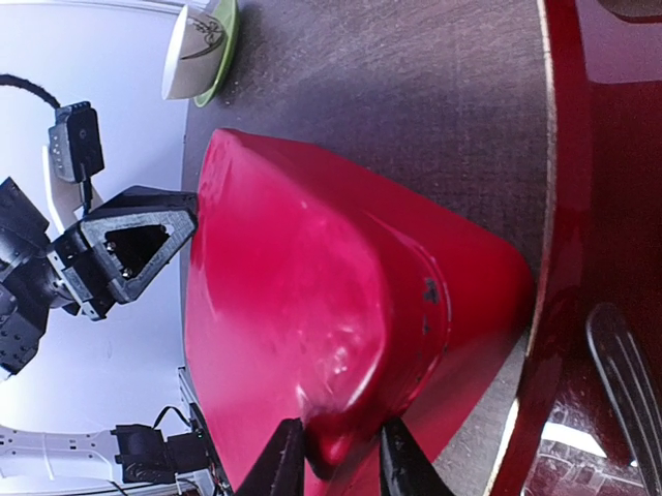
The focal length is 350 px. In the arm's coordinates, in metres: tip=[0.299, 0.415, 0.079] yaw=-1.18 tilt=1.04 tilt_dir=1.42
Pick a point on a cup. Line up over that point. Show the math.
Cup: at (199, 38)
Where the gripper would land: (468, 383)
Offset right in the image ≈ -0.240 m
Offset up in the image ≈ 0.283 m
Image right, in the arm's axes = (cos(yaw), sin(yaw)) = (cos(-1.18), sin(-1.18)) = (0.381, -0.925)
Image up, in the arm's axes = (-sin(yaw), cos(yaw)) = (0.925, 0.381)
Move = offset right · image right + offset up · image up = -0.240 · (0.381, -0.925) + 0.283 · (0.925, 0.381) = (0.170, 0.330) m
Goal = tip + move = (0.299, 0.415) + (0.170, 0.330) = (0.469, 0.745) m
Length of the move = √(0.170² + 0.330²) = 0.371 m
Lined up before the move (within 0.02 m)? 0.371 ≥ 0.02, so no
